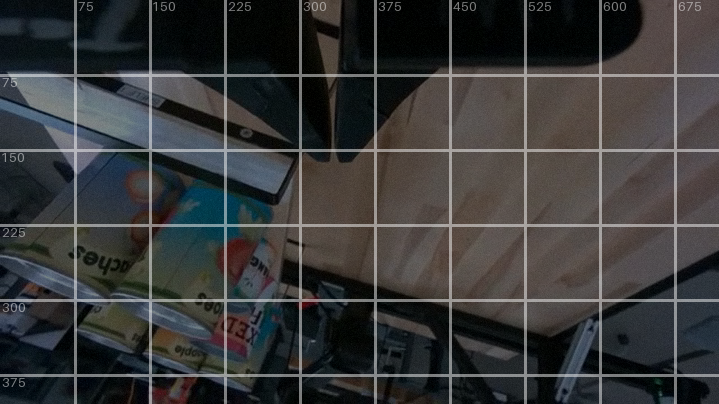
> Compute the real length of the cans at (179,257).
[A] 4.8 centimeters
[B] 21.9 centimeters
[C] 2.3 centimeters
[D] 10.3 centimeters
[D]
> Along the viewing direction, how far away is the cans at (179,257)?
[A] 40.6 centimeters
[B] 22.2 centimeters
[B]
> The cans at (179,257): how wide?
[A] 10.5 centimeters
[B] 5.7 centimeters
[B]
